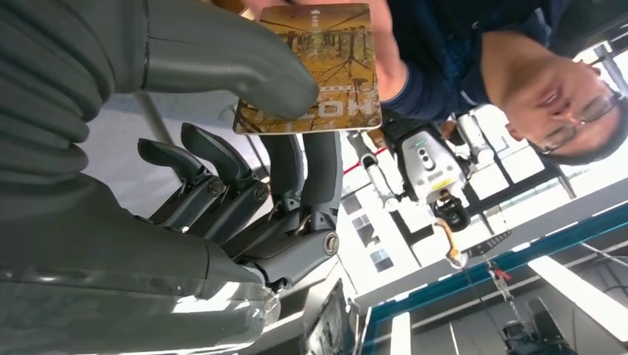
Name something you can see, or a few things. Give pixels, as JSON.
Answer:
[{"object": "brown-gold card", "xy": [326, 67]}]

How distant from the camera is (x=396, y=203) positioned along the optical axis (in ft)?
5.845
